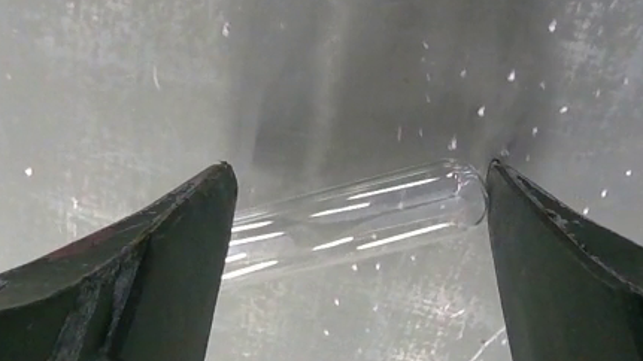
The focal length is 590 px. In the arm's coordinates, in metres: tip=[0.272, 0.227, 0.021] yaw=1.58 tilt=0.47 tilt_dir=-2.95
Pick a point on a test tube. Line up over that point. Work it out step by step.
Test tube: pixel (409, 209)
Going straight down, the gripper lands at: (362, 159)
Gap right in the image ≈ 0.013 m
Gap up in the image ≈ -0.015 m
Image right, in the arm's axes = (cos(yaw), sin(yaw)) = (cos(1.58), sin(1.58)) = (-0.009, 1.000)
Image up, in the arm's axes = (-sin(yaw), cos(yaw)) = (-1.000, -0.009)
Move = gap right × image right + gap up × image up = 0.013 × (-0.009, 1.000) + (-0.015) × (-1.000, -0.009) = (0.015, 0.013) m
Target = tip + move = (0.272, 0.227) + (0.015, 0.013) = (0.287, 0.240) m
Length of the move = √(0.015² + 0.013²) = 0.01985 m
Lined up before moving (within 0.02 m)? 0.01985 < 0.02, so yes
